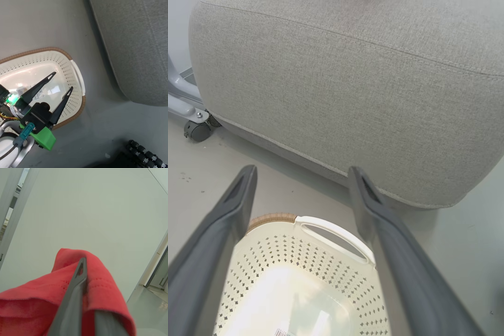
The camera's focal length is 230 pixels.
Prompt: What's the spatial distance between the caster seen at [197, 130] and point [222, 46]? Reply in plain English.
Response: Somewhere around 26.8 centimetres.

Prompt: Between the caster seen at [197, 130] and point [168, 244], which is nearer the lens? Reply in plain English.
Response: Going with point [168, 244].

Prompt: At what distance from the camera does point [243, 74] appear? Reply in plain English.
Response: It's 34.7 centimetres away.

Prompt: Are the camera and point [217, 49] separated by more than 50 centimetres? (Y/N)
Response: N

Prompt: How far from point [270, 263] is point [217, 49]? Reply in plain English.
Response: They're about 36.9 centimetres apart.

